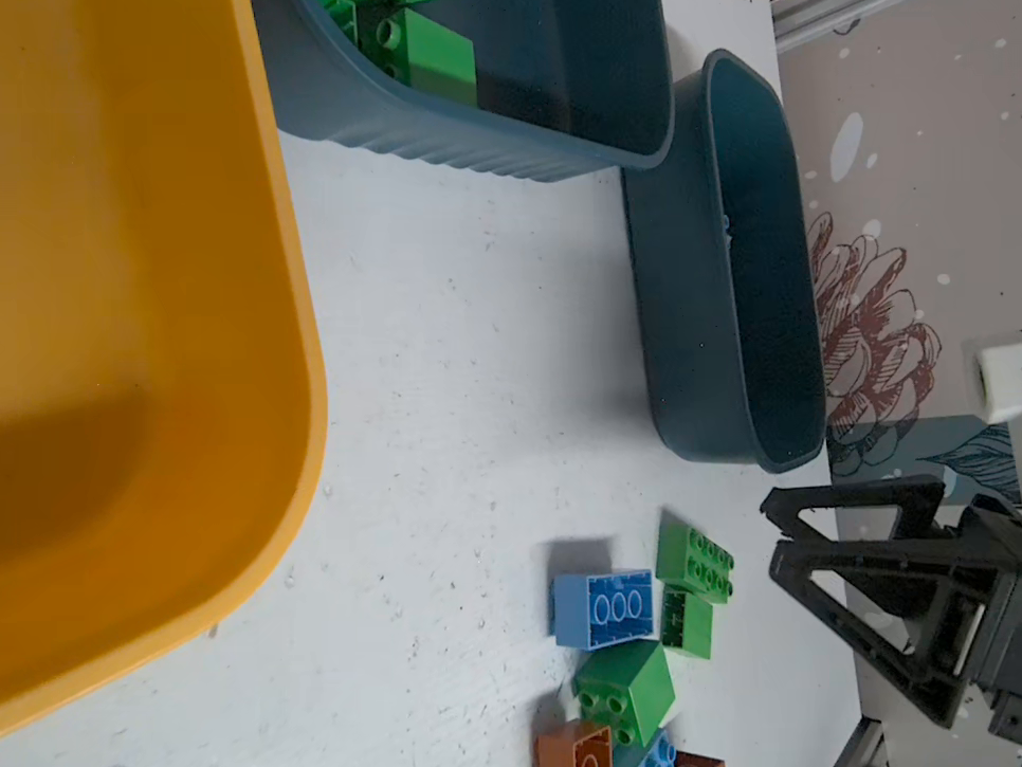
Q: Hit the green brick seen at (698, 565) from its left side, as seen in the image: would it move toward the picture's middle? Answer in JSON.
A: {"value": "no"}
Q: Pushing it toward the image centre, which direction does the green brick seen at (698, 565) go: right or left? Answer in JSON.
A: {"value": "left"}
